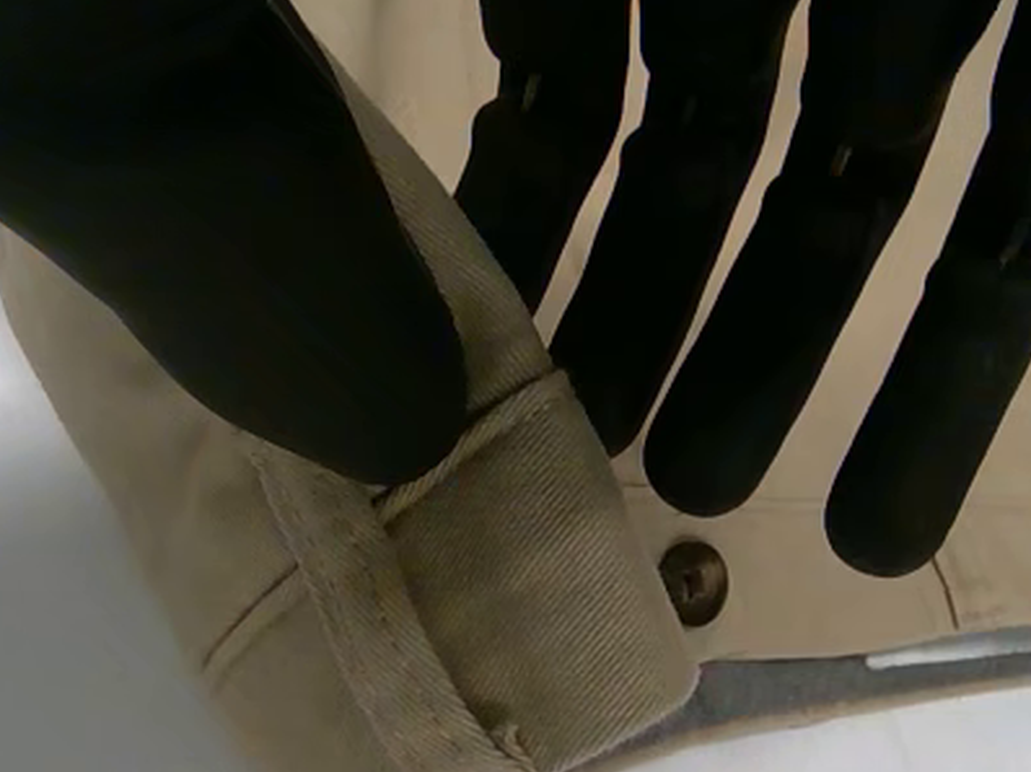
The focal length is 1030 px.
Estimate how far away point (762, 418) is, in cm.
13.5
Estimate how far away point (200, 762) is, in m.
0.169
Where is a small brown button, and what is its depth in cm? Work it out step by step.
Position in the image: (695, 573)
Edges: (681, 542), (713, 621)
Size in pixels = √((713 − 681)² + (621 − 542)²) = 85 px
True size ≈ 2.0 cm
Depth = focal length × true size / size in pixels = 1030 × 2.0 / 85 = 24.2 cm
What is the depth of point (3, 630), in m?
0.160
